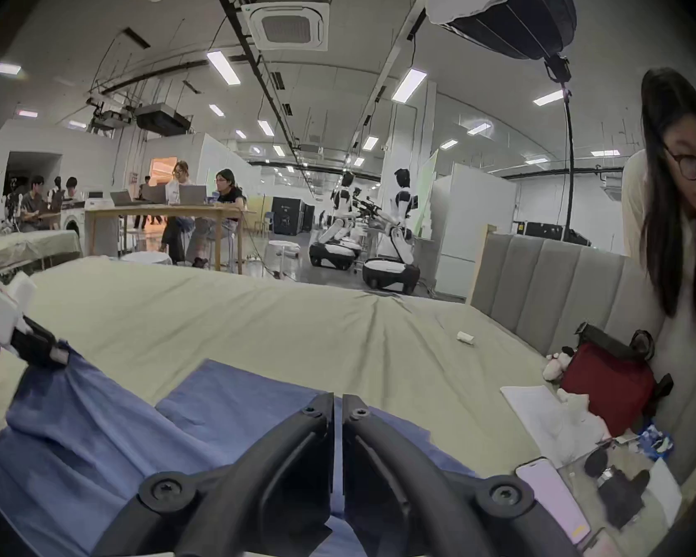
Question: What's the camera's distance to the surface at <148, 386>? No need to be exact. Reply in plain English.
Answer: In this image, the depth of the surface at <148, 386> is roughly 24 centimetres.

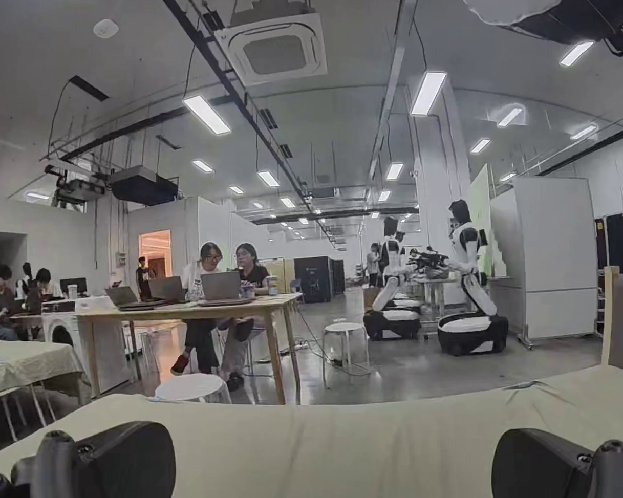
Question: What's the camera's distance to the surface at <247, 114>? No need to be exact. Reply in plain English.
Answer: In this image, the depth of the surface at <247, 114> is roughly 448 centimetres.

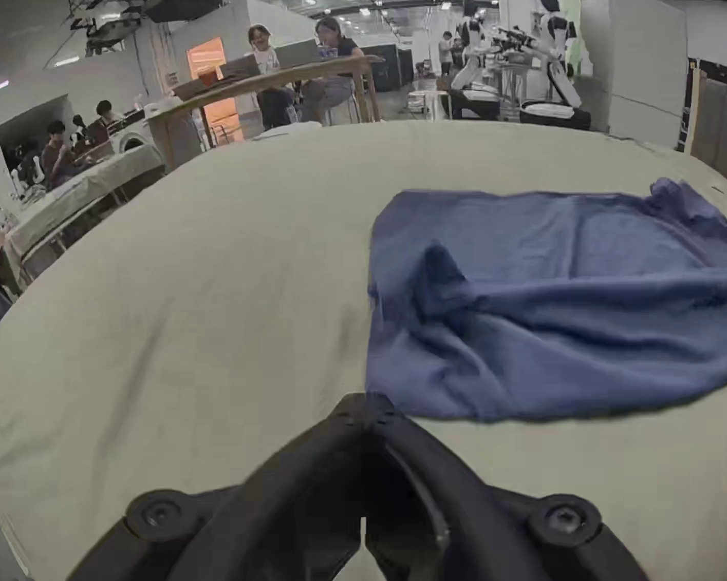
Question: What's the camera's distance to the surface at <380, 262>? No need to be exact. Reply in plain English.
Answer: In this image, the depth of the surface at <380, 262> is roughly 27 centimetres.

